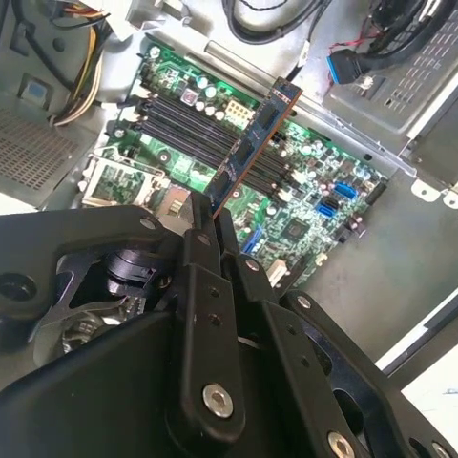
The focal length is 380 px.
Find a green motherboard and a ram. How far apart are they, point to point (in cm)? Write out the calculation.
Green motherboard: pixel (318, 191), depth ≈ 35.3 cm
Ram: pixel (256, 143), depth ≈ 14.4 cm
Offset across the image ≈ 9.3 cm
Depth offset = 35.3 - 14.4 = 20.9 cm
Distance = √(offset across the image² + depth offset²) = √(9.3² + 20.9²) = 22.9 cm
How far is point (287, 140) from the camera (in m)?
0.328
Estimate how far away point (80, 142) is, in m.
0.306
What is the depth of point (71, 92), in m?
0.304
